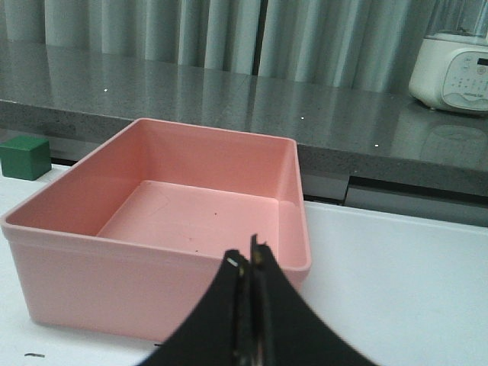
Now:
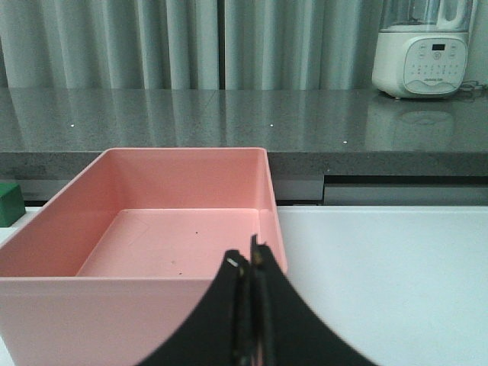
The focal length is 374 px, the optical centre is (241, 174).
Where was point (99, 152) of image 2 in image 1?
[130, 120]
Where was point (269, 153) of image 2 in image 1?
[298, 145]
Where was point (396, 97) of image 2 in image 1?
[431, 108]
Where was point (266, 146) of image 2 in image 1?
[295, 137]
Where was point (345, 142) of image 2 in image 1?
[376, 145]
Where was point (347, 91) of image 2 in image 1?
[381, 95]
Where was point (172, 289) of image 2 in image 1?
[195, 264]
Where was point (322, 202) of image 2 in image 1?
[343, 202]
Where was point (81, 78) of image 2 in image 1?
[116, 45]
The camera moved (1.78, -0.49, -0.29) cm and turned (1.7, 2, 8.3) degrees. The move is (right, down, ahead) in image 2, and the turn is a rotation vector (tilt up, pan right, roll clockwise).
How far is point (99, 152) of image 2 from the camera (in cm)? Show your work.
Match in image 1: (130, 120)
Lens distortion: small
With the camera's turn undone = (130, 120) rotated by (-1.7, -2, -8.3) degrees = (110, 148)
Parallax in x = 110 − 99 = 11 px
Pixels from centre = 110 − 241 = -131 px
Depth = (focal length × move right − pixels from centre × move ahead) ÷ parallax = (374 × 1.78 − (-131) × (-0.29)) ÷ 11 = (665.72 − 37.99) ÷ 11 = 627.73 ÷ 11 = 57.1 cm
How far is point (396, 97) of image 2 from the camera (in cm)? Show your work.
Match in image 1: (431, 108)
Lens distortion: small
With the camera's turn undone = (431, 108) rotated by (-1.7, -2, -8.3) degrees = (403, 95)
Parallax in x = 403 − 396 = 7 px, too small to triangulate
Depth ≈ 98.4 cm
